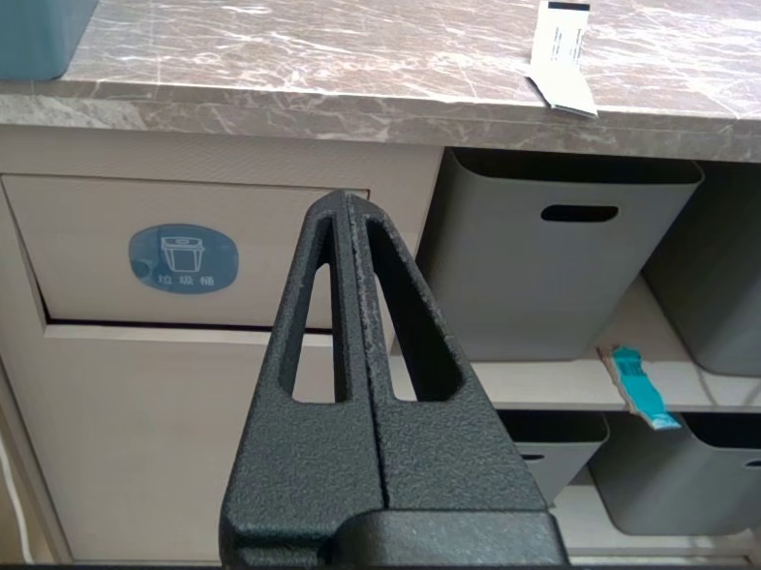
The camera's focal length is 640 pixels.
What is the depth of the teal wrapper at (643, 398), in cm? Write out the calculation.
Real size ≈ 11.7 cm
Edges: (615, 347), (662, 430)
Size in pixels = √((662 - 615)² + (430 - 347)²) = 95 px
Depth = focal length × real size / size in pixels = 640 × 11.7 / 95 = 78.8 cm
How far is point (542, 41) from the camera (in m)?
0.487
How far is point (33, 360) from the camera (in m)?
0.681
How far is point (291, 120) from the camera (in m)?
0.446
